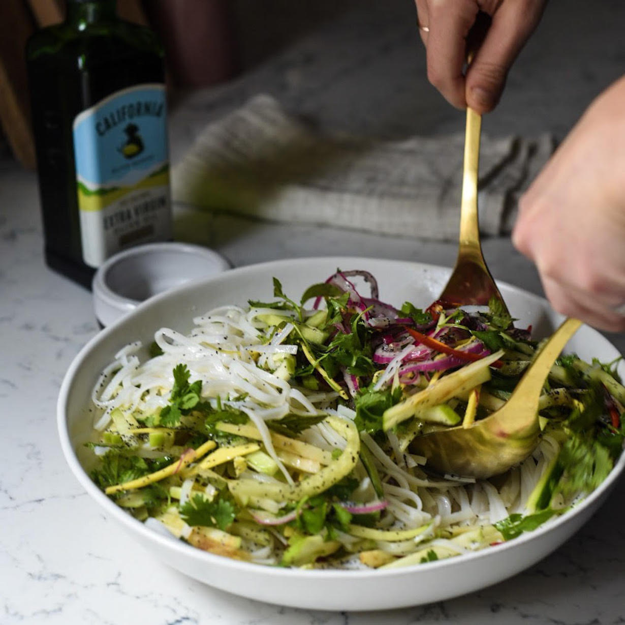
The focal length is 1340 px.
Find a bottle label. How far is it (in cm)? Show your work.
Location: (123, 171)
Endpoints: (114, 253), (130, 87)
Size in the image = √((130 - 114)² + (253 - 87)²) = 167 px
Real size ≈ 9.9 cm
Depth = focal length · real size / size in the image = 1340 · 9.9 / 167 = 79.4 cm
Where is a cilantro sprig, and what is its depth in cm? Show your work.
Location: (181, 397)
Endpoints: (168, 426), (188, 367)
Size in the image = √((188 - 168)² + (426 - 367)²) = 62 px
Real size ≈ 2.7 cm
Depth = focal length · real size / size in the image = 1340 · 2.7 / 62 = 58.4 cm
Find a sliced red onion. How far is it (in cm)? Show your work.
Location: (364, 507)
Endpoints: (342, 507), (388, 504)
Size in the image = √((388 - 342)² + (507 - 504)²) = 46 px
Real size ≈ 1.9 cm
Depth = focal length · real size / size in the image = 1340 · 1.9 / 46 = 55.3 cm
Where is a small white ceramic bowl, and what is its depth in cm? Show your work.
Location: (149, 274)
Endpoints: (93, 296), (215, 252)
Size in the image = √((215 - 93)² + (296 - 252)²) = 130 px
Real size ≈ 7.7 cm
Depth = focal length · real size / size in the image = 1340 · 7.7 / 130 = 79.4 cm
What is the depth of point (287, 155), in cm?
98.1
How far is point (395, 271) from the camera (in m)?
0.730
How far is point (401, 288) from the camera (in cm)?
73.0
